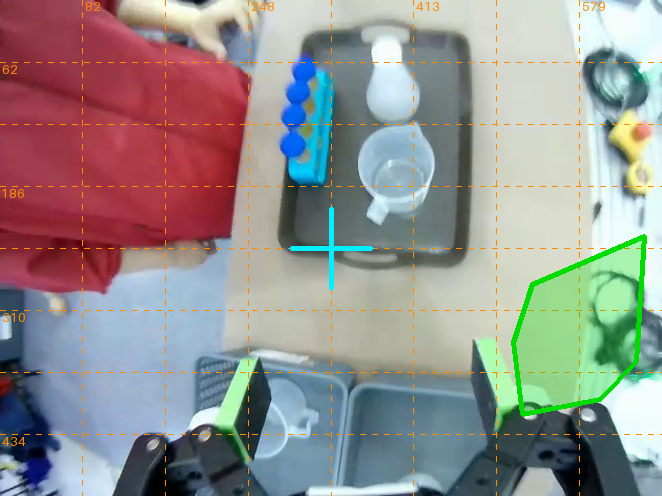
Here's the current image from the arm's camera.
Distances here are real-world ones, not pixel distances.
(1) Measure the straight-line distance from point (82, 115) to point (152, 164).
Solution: 0.148 m.
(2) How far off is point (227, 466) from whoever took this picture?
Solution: 0.080 m.
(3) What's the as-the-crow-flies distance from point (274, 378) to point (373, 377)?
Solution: 0.171 m.
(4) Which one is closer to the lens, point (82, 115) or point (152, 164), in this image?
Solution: Point (82, 115).
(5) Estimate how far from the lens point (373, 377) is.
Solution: 0.501 m.
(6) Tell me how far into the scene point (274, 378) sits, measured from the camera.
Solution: 0.576 m.
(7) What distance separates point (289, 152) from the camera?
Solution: 0.532 m.
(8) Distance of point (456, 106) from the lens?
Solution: 0.550 m.
